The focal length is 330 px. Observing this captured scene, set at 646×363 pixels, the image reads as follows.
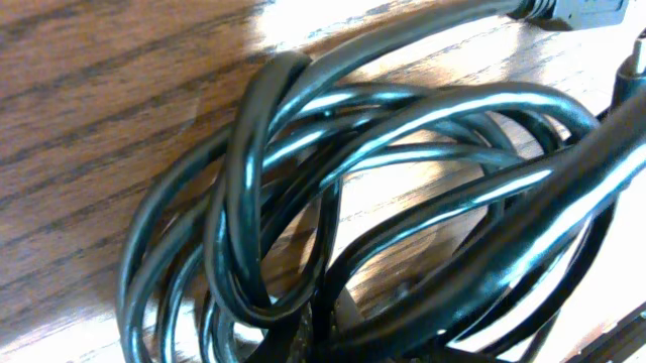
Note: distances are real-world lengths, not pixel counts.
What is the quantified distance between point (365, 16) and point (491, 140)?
0.045 meters

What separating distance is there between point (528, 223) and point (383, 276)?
0.072m

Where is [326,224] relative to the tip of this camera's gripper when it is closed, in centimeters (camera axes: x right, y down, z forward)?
(0.2, -2.4, -1.8)

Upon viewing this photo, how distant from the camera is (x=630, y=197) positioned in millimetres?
187

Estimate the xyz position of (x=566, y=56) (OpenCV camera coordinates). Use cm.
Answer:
(7.3, -3.8, 9.7)

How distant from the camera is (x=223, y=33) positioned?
0.177ft

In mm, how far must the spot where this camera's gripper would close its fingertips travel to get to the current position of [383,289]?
30

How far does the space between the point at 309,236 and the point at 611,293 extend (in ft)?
1.151

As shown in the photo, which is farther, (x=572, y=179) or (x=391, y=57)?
(x=391, y=57)

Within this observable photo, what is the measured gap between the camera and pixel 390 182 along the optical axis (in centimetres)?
9.0

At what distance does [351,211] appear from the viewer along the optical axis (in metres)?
0.089

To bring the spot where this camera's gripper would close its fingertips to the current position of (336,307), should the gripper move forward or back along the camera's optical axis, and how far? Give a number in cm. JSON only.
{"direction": "back", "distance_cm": 2.0}

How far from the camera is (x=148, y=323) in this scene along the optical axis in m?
0.073

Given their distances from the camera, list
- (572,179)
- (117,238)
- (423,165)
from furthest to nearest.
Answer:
(423,165) > (117,238) > (572,179)

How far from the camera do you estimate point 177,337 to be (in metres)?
0.080

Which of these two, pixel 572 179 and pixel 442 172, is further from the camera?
pixel 442 172

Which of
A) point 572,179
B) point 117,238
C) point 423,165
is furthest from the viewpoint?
point 423,165

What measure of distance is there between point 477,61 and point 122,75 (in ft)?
0.256

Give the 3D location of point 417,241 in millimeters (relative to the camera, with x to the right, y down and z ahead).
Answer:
(31, 20, 110)

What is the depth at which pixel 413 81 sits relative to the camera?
3.00 inches

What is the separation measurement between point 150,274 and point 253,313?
21 millimetres

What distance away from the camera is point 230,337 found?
0.269ft

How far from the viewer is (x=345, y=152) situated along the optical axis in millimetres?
63

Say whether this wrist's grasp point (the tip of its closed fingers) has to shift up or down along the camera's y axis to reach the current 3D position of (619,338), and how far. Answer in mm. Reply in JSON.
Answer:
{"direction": "down", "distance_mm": 150}

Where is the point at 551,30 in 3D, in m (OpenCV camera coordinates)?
(0.061, -0.040, 0.086)
